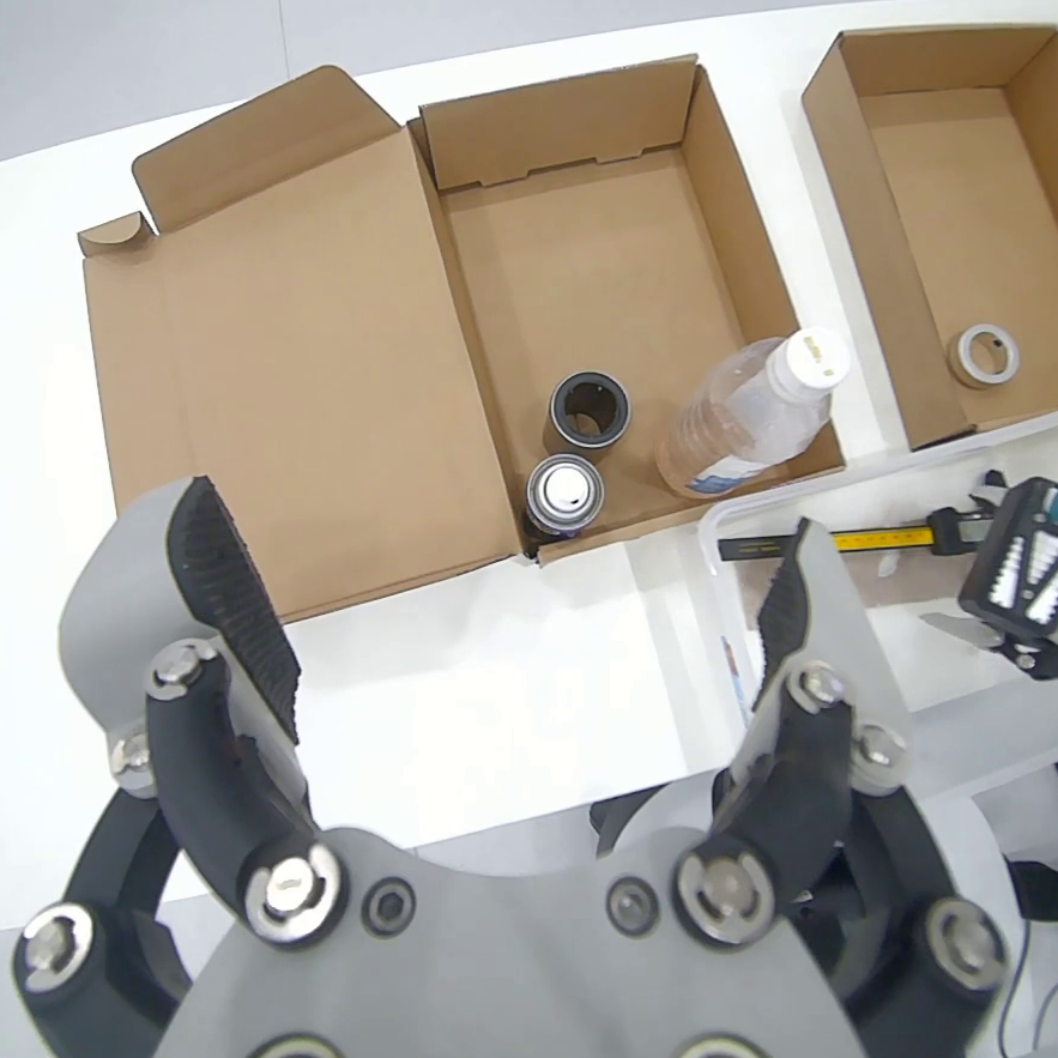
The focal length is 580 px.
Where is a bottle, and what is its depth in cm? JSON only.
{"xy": [751, 421], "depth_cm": 28.8}
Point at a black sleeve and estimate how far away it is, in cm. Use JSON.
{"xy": [590, 410], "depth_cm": 38.6}
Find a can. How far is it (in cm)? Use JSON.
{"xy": [562, 491], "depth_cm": 31.9}
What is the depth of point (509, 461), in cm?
40.4
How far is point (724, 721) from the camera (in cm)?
40.6
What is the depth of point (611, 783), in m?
0.398
